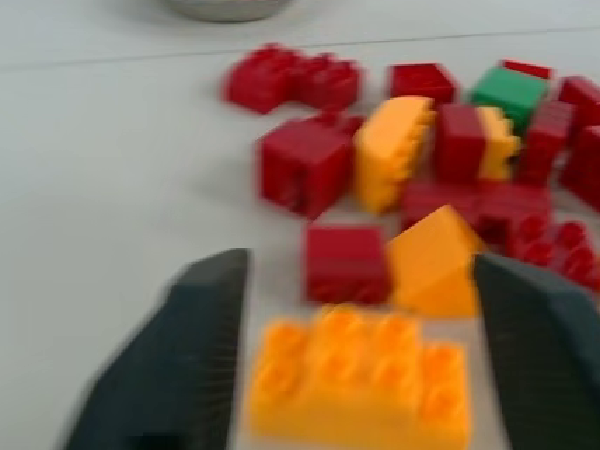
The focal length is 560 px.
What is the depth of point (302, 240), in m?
0.235
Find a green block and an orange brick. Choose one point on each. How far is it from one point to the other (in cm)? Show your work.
Green block: pixel (508, 91), depth ≈ 28.6 cm
Orange brick: pixel (358, 383), depth ≈ 15.6 cm
Gap in the image plane ≈ 14.5 cm
Depth gap = 28.6 − 15.6 = 13.0 cm
Total distance = √(gap in the image plane² + depth gap²) = √(14.5² + 13.0²) = 19.5 cm
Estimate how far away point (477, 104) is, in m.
0.289
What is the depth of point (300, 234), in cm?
23.7
